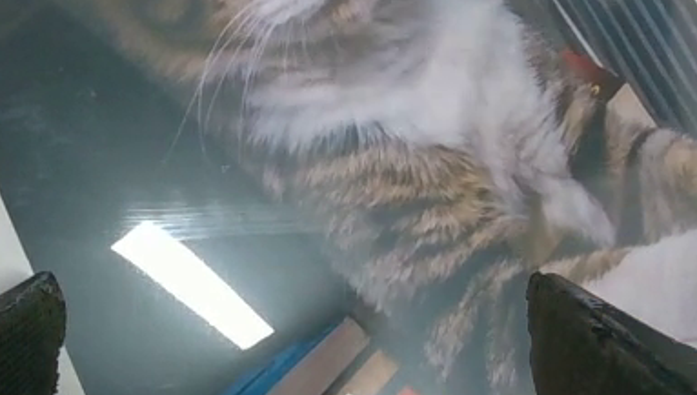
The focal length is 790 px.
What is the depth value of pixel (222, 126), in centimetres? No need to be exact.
17
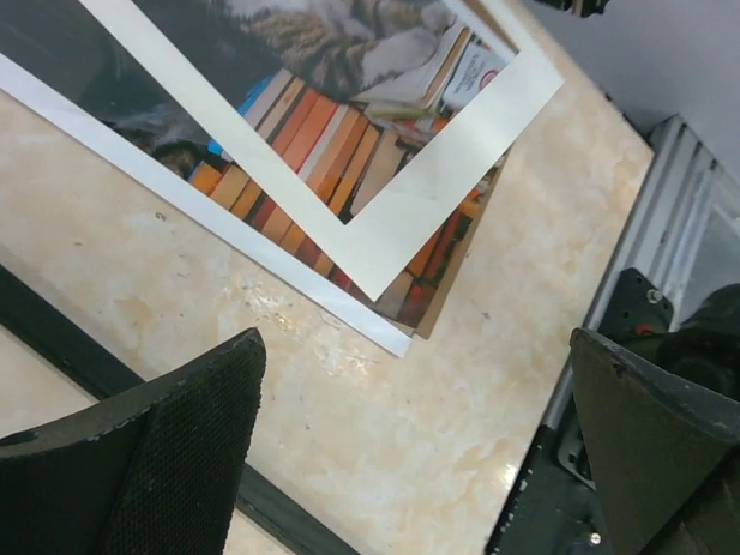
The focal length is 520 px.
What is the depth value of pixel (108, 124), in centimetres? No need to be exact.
31
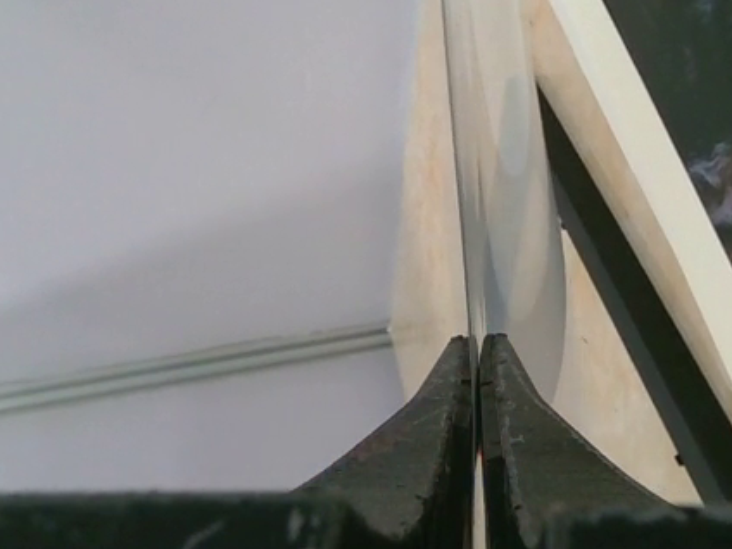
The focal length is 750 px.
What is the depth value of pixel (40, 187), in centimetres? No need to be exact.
74
